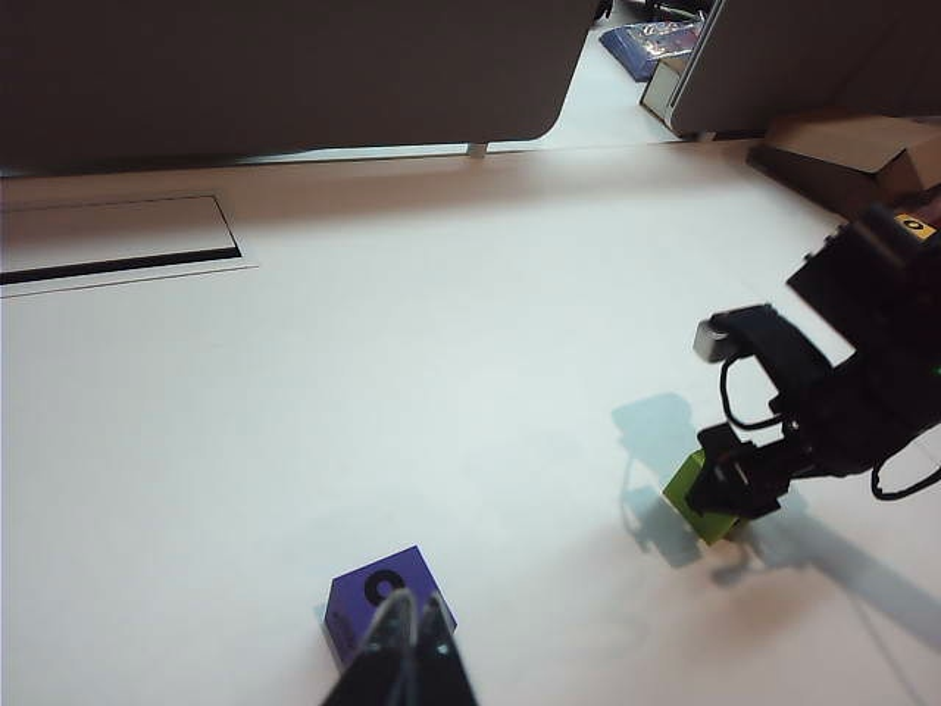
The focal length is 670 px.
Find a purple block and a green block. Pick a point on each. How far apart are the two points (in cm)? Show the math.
Purple block: pixel (358, 592), depth ≈ 35.6 cm
Green block: pixel (710, 525), depth ≈ 48.8 cm
Gap across the image ≈ 23.2 cm
Depth gap = 48.8 - 35.6 = 13.2 cm
Distance = √(gap across the image² + depth gap²) = √(23.2² + 13.2²) = 26.7 cm
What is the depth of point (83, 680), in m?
0.342
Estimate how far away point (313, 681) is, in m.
0.368
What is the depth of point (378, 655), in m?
0.083
